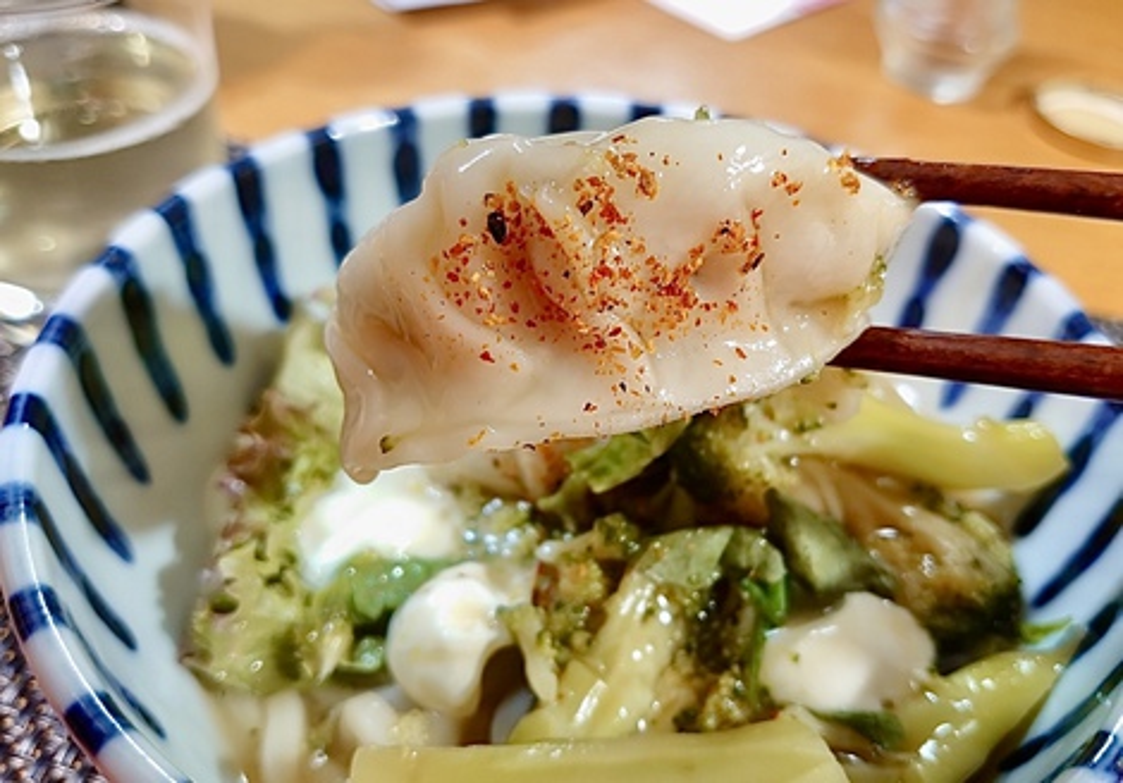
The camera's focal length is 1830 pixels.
Q: Figure out the length of the dumpling wrapper.
A: About 3.1 in.
